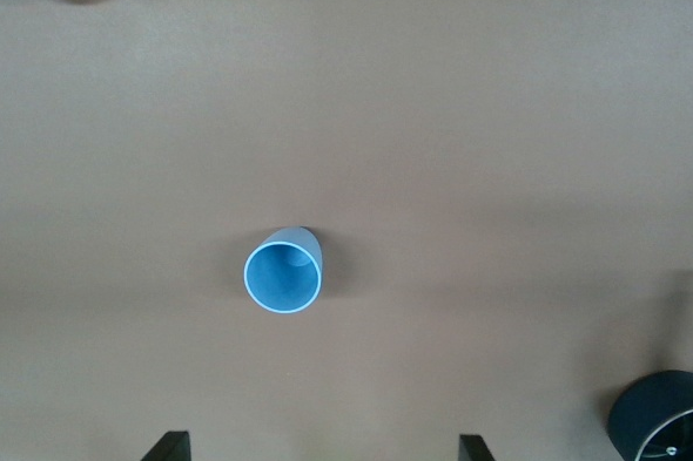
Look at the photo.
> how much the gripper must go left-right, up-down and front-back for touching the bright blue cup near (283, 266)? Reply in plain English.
Looks like 7.5 cm to the left, 3.1 cm up and 38.3 cm forward.
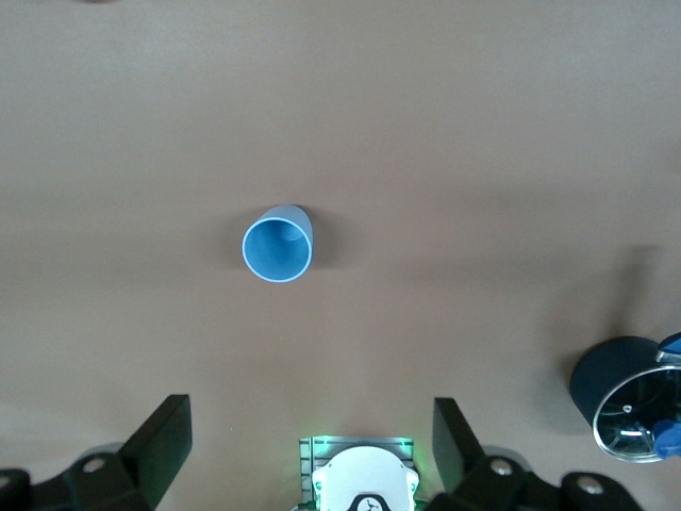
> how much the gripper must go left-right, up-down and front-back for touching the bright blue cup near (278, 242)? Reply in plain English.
Looks like 7.1 cm to the left, 3.5 cm up and 38.5 cm forward.
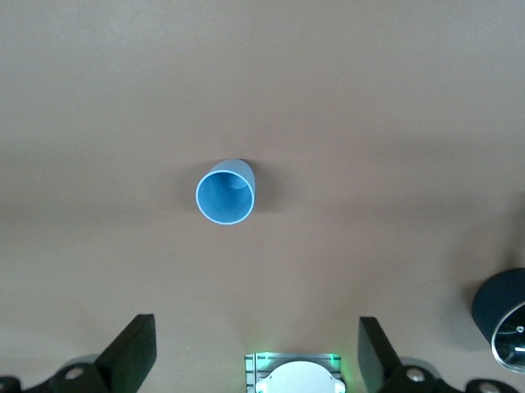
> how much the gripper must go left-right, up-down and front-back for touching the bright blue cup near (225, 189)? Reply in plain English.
Looks like 7.5 cm to the left, 3.1 cm up and 38.3 cm forward.
